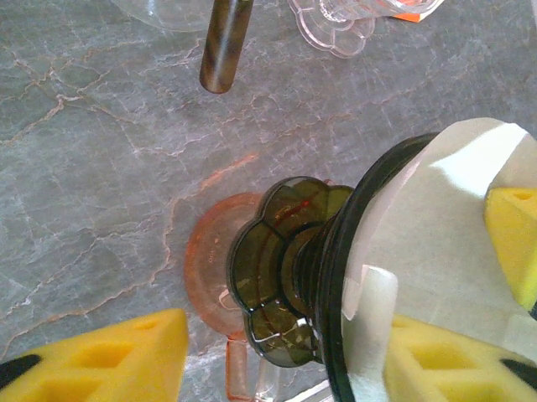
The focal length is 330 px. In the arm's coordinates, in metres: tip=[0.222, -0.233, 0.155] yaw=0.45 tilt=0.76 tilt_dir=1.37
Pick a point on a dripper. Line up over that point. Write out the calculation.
Dripper: at (286, 267)
Going straight down, the gripper lands at: (162, 280)
Error right in the picture ≈ 0.037 m
Error up in the picture ≈ 0.012 m
Picture right, in the arm's axes = (cos(yaw), sin(yaw)) = (cos(0.45), sin(0.45)) = (0.900, 0.435)
Picture up, in the arm's axes = (-sin(yaw), cos(yaw)) = (-0.435, 0.900)
Move = error right × picture right + error up × picture up = 0.037 × (0.900, 0.435) + 0.012 × (-0.435, 0.900) = (0.028, 0.027) m
Target = tip + move = (0.222, -0.233) + (0.028, 0.027) = (0.250, -0.206) m
Length of the move = √(0.028² + 0.027²) = 0.039 m
Already lined up (within 0.02 m)? 0.039 ≥ 0.02, so no
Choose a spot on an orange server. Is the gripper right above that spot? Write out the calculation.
Orange server: at (210, 267)
Going straight down, the gripper lands at: (162, 280)
Error right in the picture ≈ 0.032 m
Error up in the picture ≈ 0.008 m
Picture right, in the arm's axes = (cos(yaw), sin(yaw)) = (cos(0.45), sin(0.45)) = (0.900, 0.435)
Picture up, in the arm's axes = (-sin(yaw), cos(yaw)) = (-0.435, 0.900)
Move = error right × picture right + error up × picture up = 0.032 × (0.900, 0.435) + 0.008 × (-0.435, 0.900) = (0.025, 0.021) m
Target = tip + move = (0.222, -0.233) + (0.025, 0.021) = (0.247, -0.212) m
Length of the move = √(0.025² + 0.021²) = 0.033 m
Lined up (within 0.02 m)? 0.033 ≥ 0.02, so no
